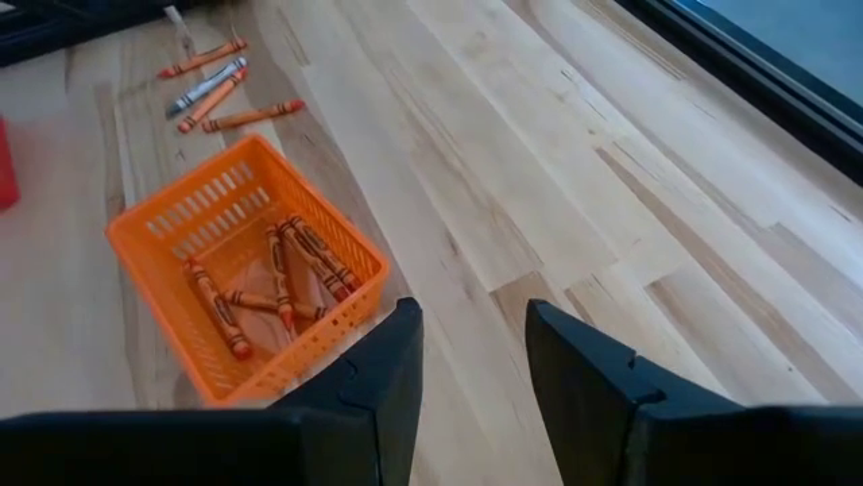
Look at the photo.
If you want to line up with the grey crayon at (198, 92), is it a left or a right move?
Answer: left
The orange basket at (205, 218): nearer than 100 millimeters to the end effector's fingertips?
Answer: no
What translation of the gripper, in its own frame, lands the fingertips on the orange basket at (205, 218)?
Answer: left 176 millimeters, down 35 millimeters and forward 196 millimeters
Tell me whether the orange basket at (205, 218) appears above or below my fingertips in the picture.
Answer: above
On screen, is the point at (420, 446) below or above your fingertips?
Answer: below
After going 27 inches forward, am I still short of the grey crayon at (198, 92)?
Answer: no
